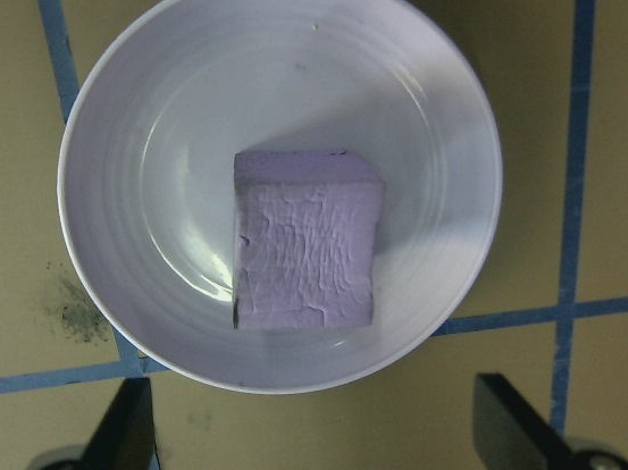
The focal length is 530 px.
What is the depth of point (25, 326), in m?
0.274
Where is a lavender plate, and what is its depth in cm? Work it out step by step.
Location: (127, 254)
Endpoints: (58, 180), (502, 180)
Size in pixels = 502 − 58 = 444 px
Actual size ≈ 19.5 cm
Depth = focal length × actual size / size in pixels = 530 × 19.5 / 444 = 23.3 cm
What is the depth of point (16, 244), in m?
0.261
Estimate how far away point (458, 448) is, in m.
0.310
